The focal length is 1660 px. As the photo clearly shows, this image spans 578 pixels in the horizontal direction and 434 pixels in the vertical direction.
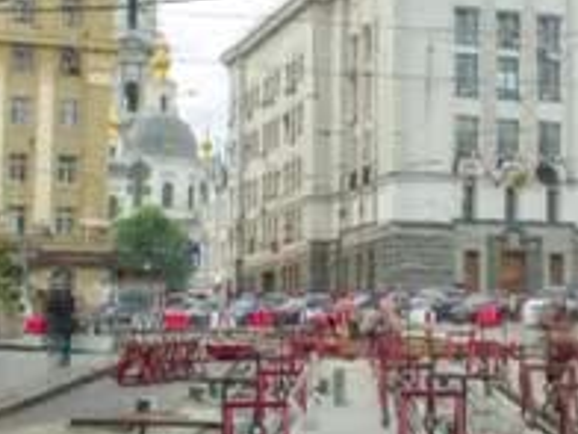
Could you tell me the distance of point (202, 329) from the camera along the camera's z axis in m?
48.8

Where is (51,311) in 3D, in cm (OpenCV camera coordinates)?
(-423, 168, 3055)

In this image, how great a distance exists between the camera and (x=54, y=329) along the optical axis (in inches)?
1195

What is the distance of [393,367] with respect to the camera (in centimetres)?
2508

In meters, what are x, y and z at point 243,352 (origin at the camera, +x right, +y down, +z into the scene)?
(-0.77, 2.34, 29.19)

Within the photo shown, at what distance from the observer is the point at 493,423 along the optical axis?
1996 centimetres

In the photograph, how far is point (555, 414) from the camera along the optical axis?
18.4 m

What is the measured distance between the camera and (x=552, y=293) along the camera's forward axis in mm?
66876

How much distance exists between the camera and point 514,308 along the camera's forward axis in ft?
206

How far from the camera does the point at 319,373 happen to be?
1216 inches

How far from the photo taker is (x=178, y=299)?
75.8 meters

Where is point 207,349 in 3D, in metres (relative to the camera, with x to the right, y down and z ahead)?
(-1.44, 2.38, 30.39)
